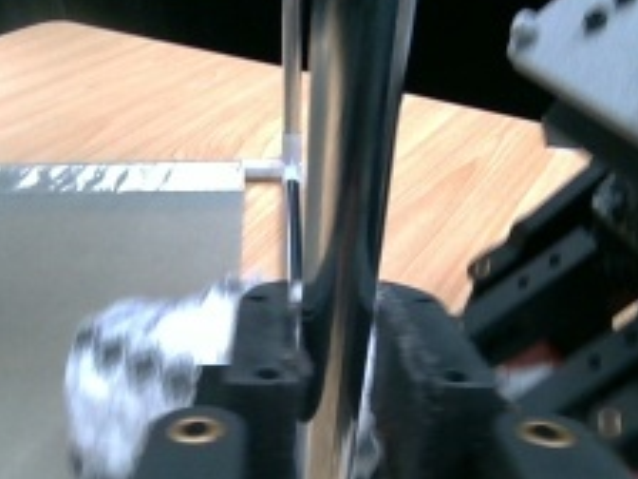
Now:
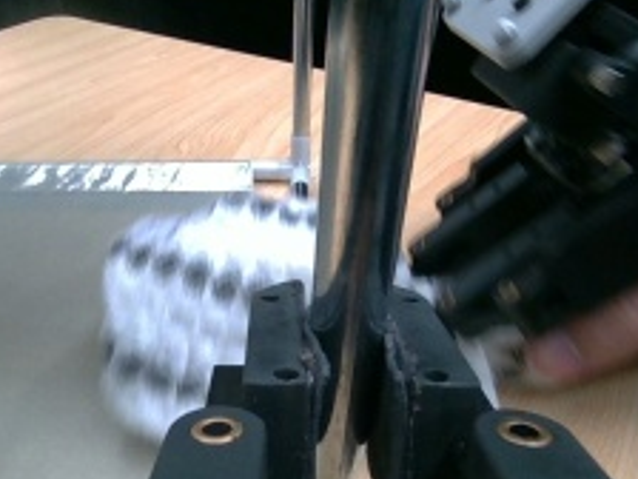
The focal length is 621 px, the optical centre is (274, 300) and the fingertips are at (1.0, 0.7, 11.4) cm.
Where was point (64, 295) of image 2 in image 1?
[59, 295]
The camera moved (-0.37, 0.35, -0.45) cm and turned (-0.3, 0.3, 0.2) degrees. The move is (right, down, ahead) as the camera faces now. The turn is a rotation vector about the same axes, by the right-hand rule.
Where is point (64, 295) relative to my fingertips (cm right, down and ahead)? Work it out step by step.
In image 1: (59, 295)
Lens distortion: small, but the point shifts too little to triangulate reliably
Depth ≈ 27.9 cm
Right of the camera = (x - centre x) · depth / focal length = (64 - 274) · 27.9 / 621 = -9.4 cm
Down from the camera = (y - centre y) · depth / focal length = (295 - 300) · 27.9 / 621 = -0.2 cm
From the fingertips = (right, down, depth) - fingertips = (-9.4, -0.2, 27.9) - (1.0, 0.7, 11.4) = (-10.4, -0.9, 16.5) cm
Would the fingertips close on that exact spot? no
